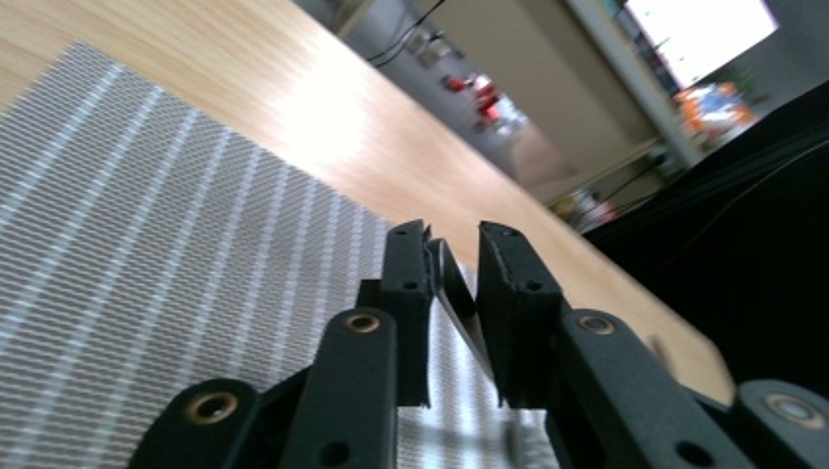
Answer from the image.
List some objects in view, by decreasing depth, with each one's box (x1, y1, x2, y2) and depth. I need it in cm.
1. bright monitor screen: [626, 0, 778, 88], 169.0 cm
2. gray striped placemat: [0, 43, 555, 467], 12.3 cm

